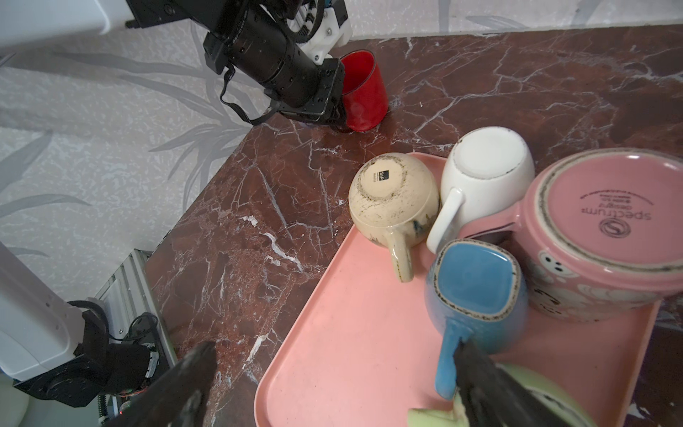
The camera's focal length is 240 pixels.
Input: If this photo were mirrored horizontally, which would appear on the left, the red mug at [364, 92] or the blue mug at [475, 289]?
Output: the blue mug
Input: If I tell someone to run a cable straight from the camera to one object, which needs less cable, the red mug at [364, 92] or the blue mug at [475, 289]?
Output: the blue mug
Input: Which word wrongly describes where the red mug at [364, 92] is relative to the blue mug at [475, 289], right or left?
Output: right
Input: After turning the picture upside down, would the red mug at [364, 92] end up nearer the top edge than the blue mug at [475, 289]?
Output: no
Input: If a cord tied at the lens exactly reached the red mug at [364, 92], would it be too short for the blue mug at [475, 289]?
Output: no
